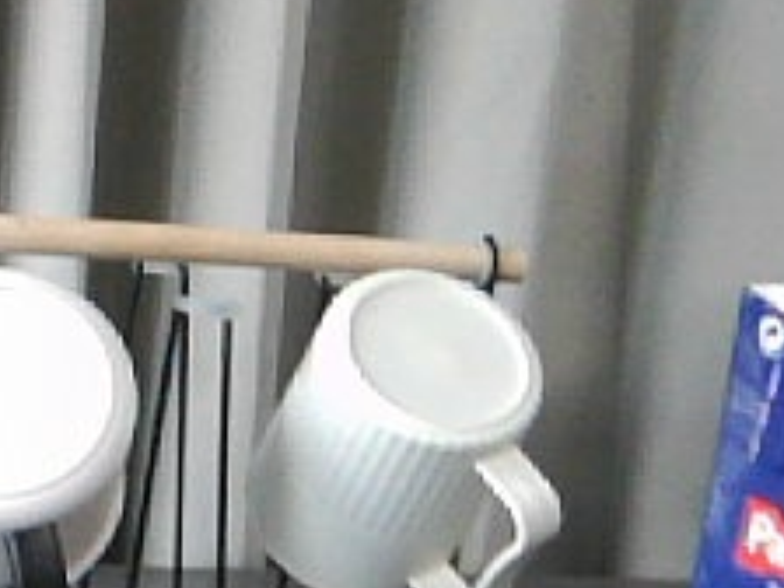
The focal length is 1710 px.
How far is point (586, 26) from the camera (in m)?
0.778
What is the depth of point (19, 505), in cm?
49.8
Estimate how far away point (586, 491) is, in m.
0.853
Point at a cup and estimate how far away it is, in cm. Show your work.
Position in the image: (407, 404)
Edges: (287, 386), (559, 522)
Span in pixels = √((559 − 287)² + (522 − 386)²) = 304 px
Physical span ≈ 9.9 cm
Distance from the camera = focal length × physical span / span in pixels = 1710 × 9.9 / 304 = 55.7 cm
